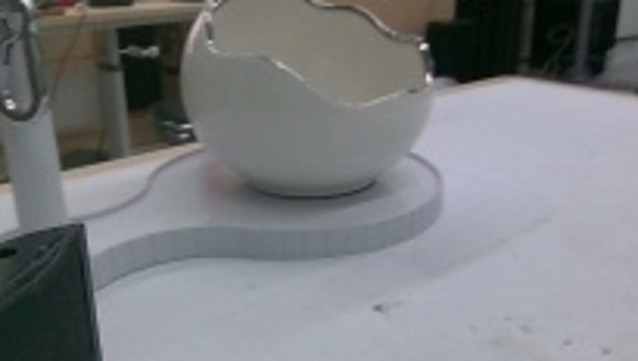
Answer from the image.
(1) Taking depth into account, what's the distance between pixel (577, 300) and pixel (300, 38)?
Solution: That's roughly 22.0 centimetres.
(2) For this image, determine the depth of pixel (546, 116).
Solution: I'd estimate 61.0 centimetres.
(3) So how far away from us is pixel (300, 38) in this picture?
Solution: That's 40.7 centimetres.
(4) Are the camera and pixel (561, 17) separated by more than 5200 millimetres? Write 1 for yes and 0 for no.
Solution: 0
